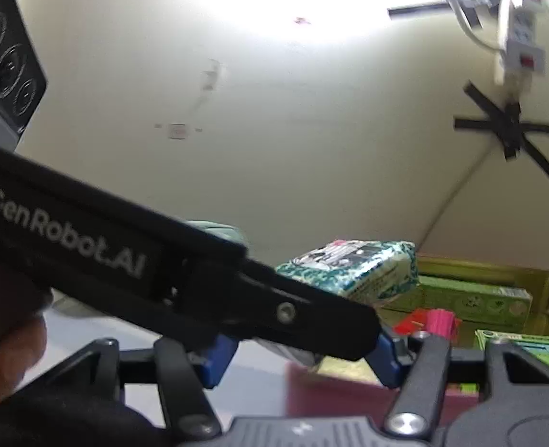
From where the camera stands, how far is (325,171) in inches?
18.83

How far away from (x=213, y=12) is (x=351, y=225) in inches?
15.07

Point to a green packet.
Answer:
(545,354)

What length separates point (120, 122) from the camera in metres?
0.541

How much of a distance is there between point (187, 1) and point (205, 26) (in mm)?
63

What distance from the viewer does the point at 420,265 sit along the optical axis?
42.5 cm

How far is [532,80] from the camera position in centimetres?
37.9

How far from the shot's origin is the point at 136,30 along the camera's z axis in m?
0.505

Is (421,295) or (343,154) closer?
(421,295)

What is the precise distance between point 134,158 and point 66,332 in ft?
1.046

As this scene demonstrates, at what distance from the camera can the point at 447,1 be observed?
38.2 cm

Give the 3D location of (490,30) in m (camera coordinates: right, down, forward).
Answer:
(0.294, -0.274, 0.378)

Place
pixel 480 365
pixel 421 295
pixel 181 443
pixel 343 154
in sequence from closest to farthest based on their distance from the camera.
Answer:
pixel 181 443 < pixel 480 365 < pixel 421 295 < pixel 343 154

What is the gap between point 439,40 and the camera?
40.3 cm

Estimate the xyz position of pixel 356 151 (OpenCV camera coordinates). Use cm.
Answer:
(10.9, -9.7, 46.3)

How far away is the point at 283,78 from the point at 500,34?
0.314 metres

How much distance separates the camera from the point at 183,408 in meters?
0.062

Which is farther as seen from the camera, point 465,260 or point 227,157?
point 227,157
